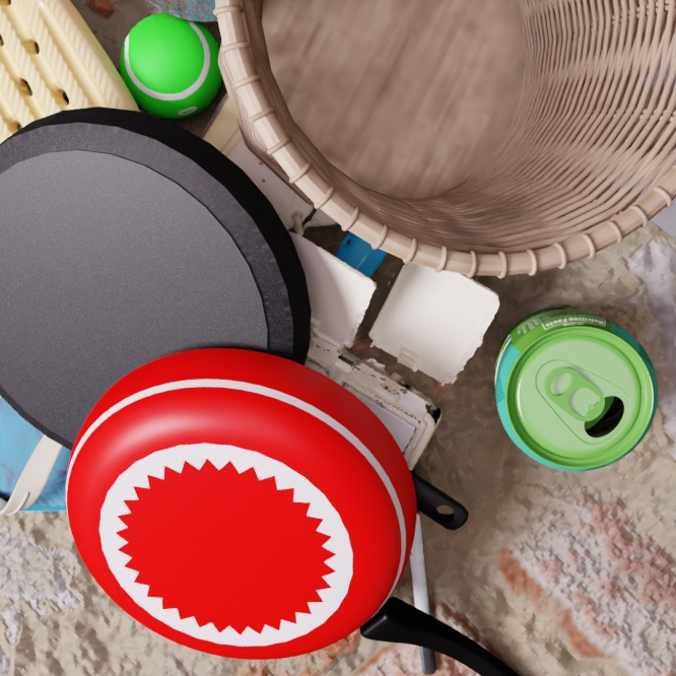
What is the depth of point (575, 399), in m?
0.497
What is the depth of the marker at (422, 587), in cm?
63.2
